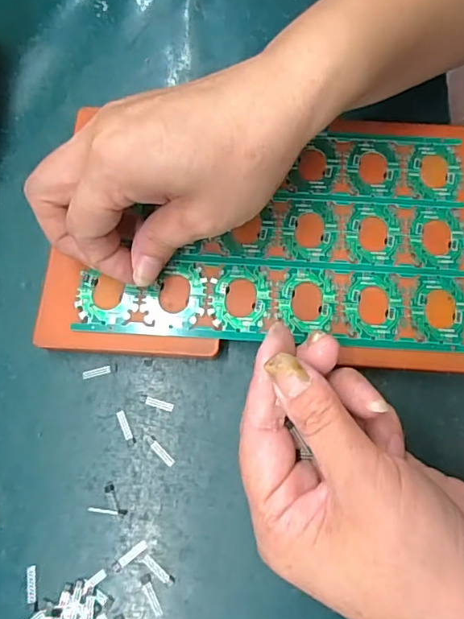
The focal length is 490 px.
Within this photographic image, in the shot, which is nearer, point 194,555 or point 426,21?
point 426,21

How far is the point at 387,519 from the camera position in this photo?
0.546ft

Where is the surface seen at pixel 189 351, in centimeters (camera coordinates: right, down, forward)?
(-2.0, 2.0, 25.4)

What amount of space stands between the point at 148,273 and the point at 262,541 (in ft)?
0.415

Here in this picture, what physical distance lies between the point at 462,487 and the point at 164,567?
14.2 centimetres

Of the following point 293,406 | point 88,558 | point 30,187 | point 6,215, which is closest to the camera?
point 293,406

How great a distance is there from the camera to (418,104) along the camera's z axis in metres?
0.276

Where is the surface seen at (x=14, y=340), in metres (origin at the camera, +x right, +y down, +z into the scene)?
(-0.115, 0.015, 0.278)

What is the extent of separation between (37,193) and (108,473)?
0.140 meters

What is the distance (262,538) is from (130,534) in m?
0.087

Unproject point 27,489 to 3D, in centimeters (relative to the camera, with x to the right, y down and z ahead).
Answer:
(-9.9, 8.7, 26.4)

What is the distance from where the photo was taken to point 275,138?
0.192 metres

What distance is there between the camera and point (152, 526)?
25.5 centimetres

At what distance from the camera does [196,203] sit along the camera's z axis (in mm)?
205

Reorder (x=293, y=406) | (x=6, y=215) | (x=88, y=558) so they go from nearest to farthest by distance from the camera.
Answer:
(x=293, y=406) < (x=88, y=558) < (x=6, y=215)

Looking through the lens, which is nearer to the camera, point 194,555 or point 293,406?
point 293,406

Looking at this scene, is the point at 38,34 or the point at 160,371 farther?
the point at 38,34

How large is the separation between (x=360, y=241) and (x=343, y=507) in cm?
13.6

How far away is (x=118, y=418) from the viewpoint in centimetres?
26.6

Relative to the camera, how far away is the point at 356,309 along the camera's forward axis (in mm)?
251

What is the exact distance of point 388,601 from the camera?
0.550 ft

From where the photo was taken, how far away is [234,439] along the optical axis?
0.259m

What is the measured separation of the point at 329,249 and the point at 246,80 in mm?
100
